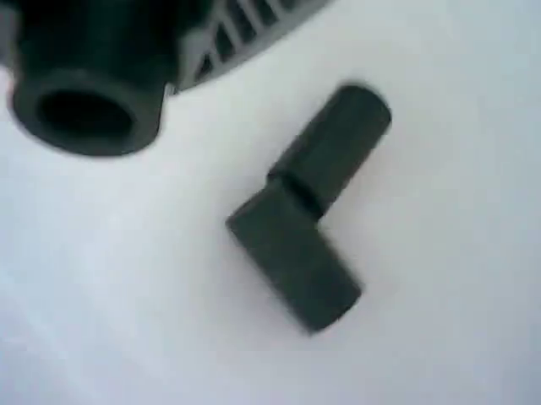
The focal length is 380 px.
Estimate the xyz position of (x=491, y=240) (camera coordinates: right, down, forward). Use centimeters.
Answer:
(10.9, 2.0, 19.7)

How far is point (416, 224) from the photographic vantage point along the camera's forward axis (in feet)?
0.658

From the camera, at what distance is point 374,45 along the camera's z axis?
0.177 metres

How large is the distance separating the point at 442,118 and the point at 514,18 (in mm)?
50

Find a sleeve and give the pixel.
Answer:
(84,114)

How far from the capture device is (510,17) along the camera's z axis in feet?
0.542

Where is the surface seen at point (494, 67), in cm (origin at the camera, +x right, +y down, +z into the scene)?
(9.7, -6.2, 17.3)

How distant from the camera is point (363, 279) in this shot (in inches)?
8.45

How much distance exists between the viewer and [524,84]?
0.568 ft

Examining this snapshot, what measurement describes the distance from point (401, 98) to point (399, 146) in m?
0.023

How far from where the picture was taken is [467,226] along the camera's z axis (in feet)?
0.646

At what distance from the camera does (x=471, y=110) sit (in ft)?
0.590

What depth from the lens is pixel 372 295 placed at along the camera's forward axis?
217 mm

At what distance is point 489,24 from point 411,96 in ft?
0.141

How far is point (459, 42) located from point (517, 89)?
34 millimetres
